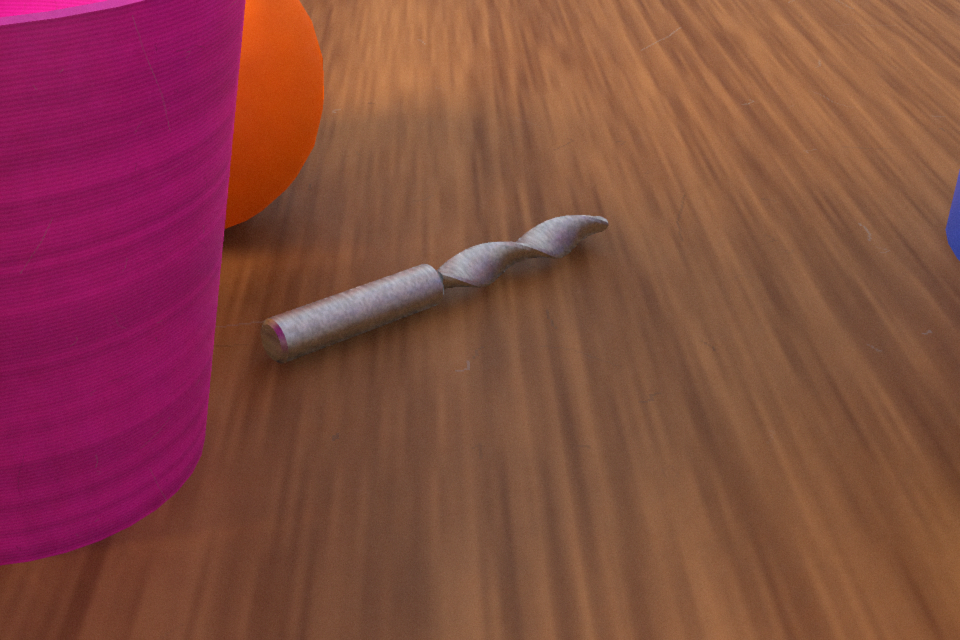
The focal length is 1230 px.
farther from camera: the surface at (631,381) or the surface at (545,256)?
the surface at (545,256)
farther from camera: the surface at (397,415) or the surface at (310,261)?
the surface at (310,261)
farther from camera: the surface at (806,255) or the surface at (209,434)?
the surface at (806,255)
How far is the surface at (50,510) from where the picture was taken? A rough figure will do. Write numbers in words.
seventeen centimetres
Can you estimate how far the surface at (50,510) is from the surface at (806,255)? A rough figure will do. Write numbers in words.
seventeen centimetres
